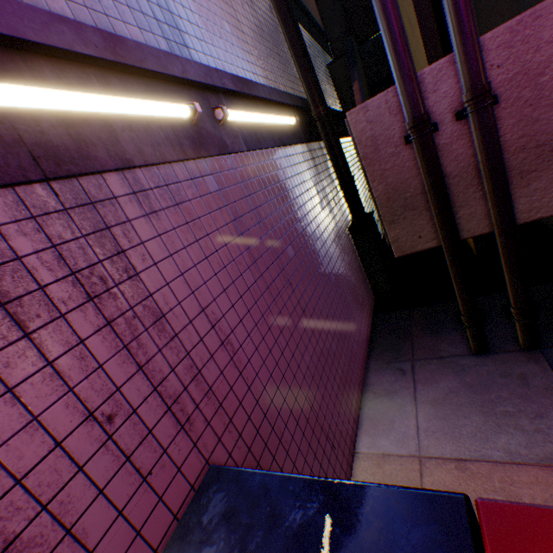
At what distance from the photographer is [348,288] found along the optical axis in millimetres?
4852

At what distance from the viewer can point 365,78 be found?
8.23m

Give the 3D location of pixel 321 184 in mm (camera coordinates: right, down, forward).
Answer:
(832, -1689, 5074)

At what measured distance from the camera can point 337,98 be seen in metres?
9.30

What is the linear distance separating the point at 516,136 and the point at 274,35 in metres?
4.25

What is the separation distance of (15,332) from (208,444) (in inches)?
45.0

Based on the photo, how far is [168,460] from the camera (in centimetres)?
141

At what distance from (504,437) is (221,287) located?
3203 mm

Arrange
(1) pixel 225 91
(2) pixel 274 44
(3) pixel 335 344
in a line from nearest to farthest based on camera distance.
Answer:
(1) pixel 225 91 < (3) pixel 335 344 < (2) pixel 274 44

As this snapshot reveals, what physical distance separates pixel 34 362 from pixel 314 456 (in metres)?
2.40

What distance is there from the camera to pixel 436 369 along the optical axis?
3887 mm

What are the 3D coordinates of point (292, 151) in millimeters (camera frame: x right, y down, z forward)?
(241, -1884, 4172)

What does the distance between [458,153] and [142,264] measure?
12.0ft

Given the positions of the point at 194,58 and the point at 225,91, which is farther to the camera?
the point at 225,91

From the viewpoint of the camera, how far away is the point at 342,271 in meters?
4.79

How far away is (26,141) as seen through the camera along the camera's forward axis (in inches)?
47.9

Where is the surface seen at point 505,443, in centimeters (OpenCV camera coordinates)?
(227, 166, 274)

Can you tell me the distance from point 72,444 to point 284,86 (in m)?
5.34

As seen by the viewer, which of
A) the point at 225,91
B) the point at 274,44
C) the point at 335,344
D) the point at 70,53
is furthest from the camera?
the point at 274,44

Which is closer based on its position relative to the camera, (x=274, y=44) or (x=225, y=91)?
(x=225, y=91)

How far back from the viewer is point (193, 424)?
159 cm

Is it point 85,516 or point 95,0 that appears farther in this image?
point 95,0

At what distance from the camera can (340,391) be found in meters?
3.42
